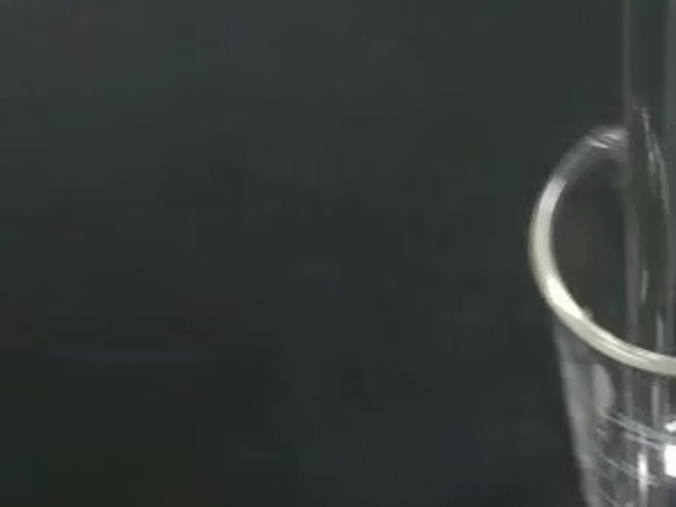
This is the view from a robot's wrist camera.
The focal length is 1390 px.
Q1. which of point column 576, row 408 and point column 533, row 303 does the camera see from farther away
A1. Point column 533, row 303

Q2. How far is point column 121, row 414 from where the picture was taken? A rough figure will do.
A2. Approximately 381 mm

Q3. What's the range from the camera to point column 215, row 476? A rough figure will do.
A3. Approximately 362 mm

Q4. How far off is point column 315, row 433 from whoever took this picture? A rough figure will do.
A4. Approximately 363 mm

